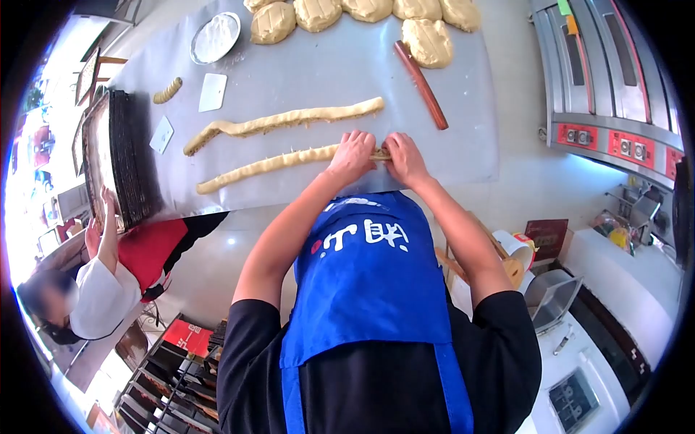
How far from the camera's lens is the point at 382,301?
0.826 feet

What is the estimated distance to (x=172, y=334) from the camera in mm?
1512

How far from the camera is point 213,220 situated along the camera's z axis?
3.569 ft

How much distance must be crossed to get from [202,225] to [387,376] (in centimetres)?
116.4

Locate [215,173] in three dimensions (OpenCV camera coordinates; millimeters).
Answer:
(-425, -126, 609)

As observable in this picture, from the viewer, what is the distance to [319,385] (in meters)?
0.177

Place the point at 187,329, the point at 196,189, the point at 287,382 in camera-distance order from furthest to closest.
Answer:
the point at 187,329
the point at 196,189
the point at 287,382

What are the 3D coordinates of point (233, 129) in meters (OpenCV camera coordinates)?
(-0.326, -0.237, 0.539)

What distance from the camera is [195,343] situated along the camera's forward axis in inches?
58.91

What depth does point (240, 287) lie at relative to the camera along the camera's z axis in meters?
0.324

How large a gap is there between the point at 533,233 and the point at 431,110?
173.2cm

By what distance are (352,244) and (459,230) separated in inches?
9.15

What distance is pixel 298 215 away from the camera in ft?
1.368

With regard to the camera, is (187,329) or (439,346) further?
(187,329)

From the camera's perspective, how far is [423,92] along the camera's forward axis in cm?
51.0

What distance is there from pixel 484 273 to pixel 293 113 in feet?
1.882

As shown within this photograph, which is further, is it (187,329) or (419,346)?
(187,329)

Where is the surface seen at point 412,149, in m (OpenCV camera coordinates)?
(0.149, -0.152, 0.504)

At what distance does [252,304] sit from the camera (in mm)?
306

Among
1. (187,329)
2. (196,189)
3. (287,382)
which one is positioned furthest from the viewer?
(187,329)

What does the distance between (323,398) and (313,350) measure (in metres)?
0.057

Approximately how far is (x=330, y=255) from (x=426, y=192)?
262mm
